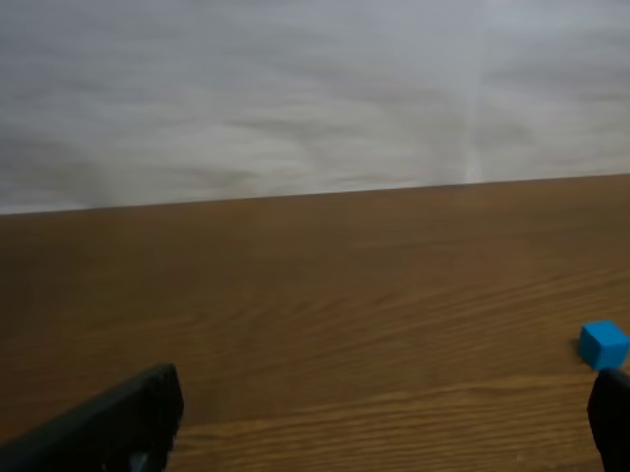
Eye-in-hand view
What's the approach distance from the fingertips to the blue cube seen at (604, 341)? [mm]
199 mm
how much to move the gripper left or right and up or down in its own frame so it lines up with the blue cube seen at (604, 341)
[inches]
Right: 6.4 in and down: 5.7 in
